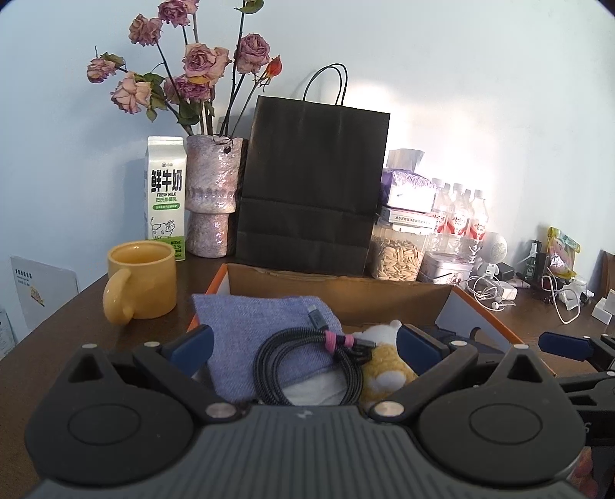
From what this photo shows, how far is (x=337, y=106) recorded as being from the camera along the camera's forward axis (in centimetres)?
47.9

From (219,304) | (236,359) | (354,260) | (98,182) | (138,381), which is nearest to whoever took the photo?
(138,381)

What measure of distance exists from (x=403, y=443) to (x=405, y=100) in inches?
26.68

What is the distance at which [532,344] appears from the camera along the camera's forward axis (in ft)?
1.175

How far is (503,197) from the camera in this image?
628 mm

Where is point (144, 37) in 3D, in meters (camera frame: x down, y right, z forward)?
(-0.393, -0.288, 0.339)

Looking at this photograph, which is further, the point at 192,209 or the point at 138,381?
the point at 192,209

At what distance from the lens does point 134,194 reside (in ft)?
2.015

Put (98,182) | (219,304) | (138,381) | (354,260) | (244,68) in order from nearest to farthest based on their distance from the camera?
(138,381) < (219,304) < (244,68) < (354,260) < (98,182)

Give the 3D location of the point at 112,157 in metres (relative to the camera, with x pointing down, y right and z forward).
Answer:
(-0.254, -0.492, 0.582)

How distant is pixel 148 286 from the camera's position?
306mm

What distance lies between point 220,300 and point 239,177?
344 mm

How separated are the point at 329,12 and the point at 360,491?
0.754 meters

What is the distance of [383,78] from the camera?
54.1cm

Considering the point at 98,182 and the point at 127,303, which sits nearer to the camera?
the point at 127,303

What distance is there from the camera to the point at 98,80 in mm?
375

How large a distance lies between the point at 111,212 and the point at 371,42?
77.0cm

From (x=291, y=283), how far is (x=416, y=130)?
0.479 m

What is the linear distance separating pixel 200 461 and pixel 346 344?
0.211m

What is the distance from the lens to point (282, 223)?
0.533 meters

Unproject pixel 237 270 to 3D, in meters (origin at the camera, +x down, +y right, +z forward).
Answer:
(0.017, -0.083, 0.348)

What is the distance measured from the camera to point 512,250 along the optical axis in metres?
0.674

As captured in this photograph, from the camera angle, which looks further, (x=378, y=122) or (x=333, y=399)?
(x=378, y=122)
